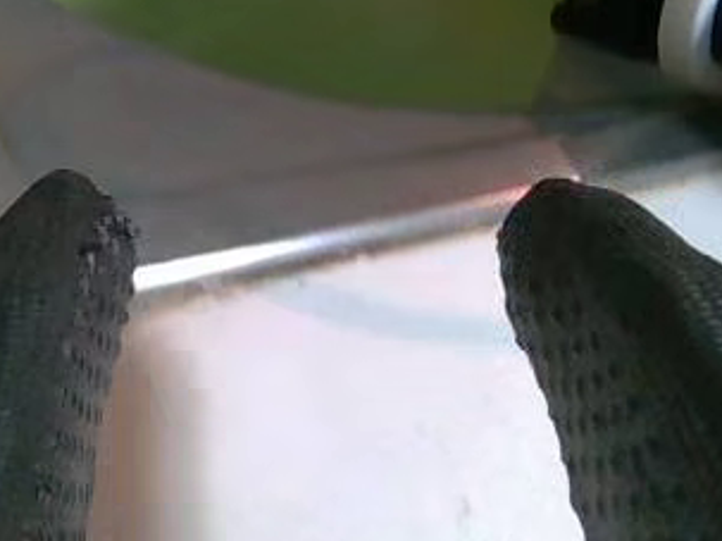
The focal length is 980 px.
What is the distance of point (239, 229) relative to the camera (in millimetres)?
176

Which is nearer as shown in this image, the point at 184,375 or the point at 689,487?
the point at 689,487

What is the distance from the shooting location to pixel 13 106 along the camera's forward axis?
173 millimetres

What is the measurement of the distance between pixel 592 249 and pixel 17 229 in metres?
0.05

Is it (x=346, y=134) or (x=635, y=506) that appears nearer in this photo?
(x=635, y=506)

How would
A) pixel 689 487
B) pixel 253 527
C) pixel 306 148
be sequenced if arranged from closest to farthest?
pixel 689 487 → pixel 253 527 → pixel 306 148

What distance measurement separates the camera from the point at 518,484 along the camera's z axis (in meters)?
0.17

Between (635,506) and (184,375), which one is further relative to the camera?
(184,375)

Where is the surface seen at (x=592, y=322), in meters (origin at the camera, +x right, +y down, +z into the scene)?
(0.019, 0.004, 0.085)

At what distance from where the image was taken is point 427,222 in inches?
7.90

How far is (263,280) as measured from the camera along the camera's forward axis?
0.571 ft

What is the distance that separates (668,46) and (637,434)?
0.20 meters

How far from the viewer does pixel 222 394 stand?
156mm

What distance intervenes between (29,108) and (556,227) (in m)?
0.12

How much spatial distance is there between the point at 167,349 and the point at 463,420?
0.173 ft

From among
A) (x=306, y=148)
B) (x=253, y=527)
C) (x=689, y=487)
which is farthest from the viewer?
(x=306, y=148)

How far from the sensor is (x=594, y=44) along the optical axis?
27.4 cm

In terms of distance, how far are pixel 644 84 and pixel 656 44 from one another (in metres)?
0.02

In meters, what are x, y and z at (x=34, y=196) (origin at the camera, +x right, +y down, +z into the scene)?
(-0.032, -0.007, 0.091)

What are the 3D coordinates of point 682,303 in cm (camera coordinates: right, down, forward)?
(2.4, 0.2, 7.7)

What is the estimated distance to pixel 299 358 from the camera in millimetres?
167

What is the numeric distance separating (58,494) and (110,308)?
2.3 centimetres

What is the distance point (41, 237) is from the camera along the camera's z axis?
8.1 cm
